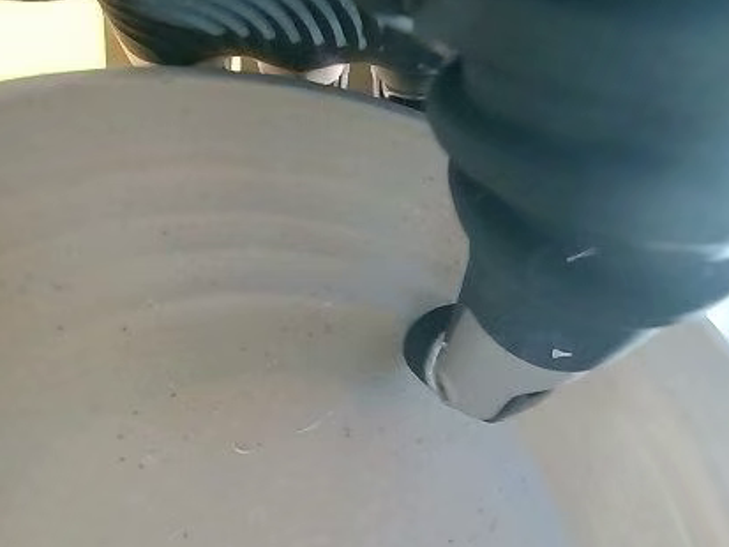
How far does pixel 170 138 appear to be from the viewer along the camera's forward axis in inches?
3.60

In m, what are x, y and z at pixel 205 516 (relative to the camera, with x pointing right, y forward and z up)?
(-0.030, 0.098, -0.045)

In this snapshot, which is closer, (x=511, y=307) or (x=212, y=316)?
(x=511, y=307)

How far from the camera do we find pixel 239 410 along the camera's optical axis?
10.6 centimetres

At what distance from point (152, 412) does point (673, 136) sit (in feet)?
0.30

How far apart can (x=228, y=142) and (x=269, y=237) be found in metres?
0.02

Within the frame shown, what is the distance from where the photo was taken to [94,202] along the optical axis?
0.09 meters

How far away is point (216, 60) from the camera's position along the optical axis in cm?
9.2

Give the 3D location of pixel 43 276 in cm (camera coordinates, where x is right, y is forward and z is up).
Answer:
(-5.4, 9.2, -0.1)

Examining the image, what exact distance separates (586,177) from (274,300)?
66 mm

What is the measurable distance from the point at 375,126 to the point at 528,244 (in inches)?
1.60

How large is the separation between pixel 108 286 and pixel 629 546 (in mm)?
113

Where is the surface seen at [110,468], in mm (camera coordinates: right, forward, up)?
(-47, 97, -36)

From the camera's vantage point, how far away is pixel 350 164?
0.10 meters

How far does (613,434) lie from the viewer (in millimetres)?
112

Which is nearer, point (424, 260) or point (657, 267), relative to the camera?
point (657, 267)

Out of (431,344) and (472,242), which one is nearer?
(472,242)

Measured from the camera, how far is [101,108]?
0.282 feet

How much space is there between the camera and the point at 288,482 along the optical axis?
10.4cm

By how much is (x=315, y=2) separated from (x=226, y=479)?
81 mm

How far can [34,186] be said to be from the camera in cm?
8.7
